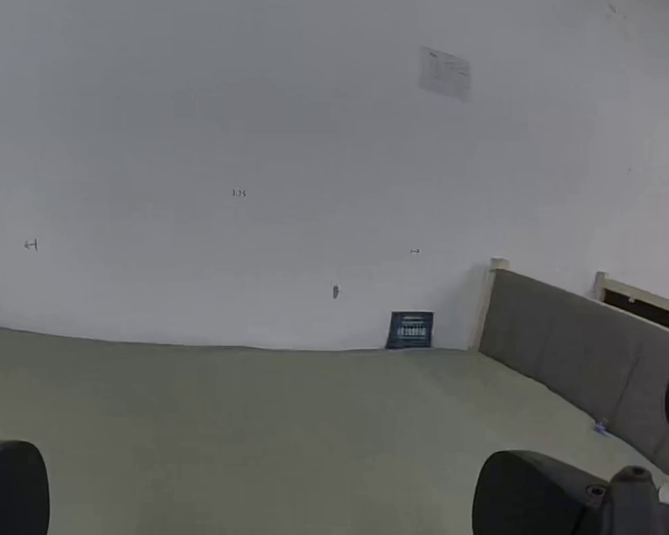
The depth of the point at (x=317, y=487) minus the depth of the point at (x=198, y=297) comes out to -0.505 meters.
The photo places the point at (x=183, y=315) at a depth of 1.068 meters.
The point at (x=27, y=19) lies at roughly 0.738 meters from the camera.
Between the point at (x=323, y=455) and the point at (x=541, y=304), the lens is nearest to the point at (x=323, y=455).
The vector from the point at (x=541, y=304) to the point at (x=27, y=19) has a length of 1.830 meters.
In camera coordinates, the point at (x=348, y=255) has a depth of 1.209 meters.
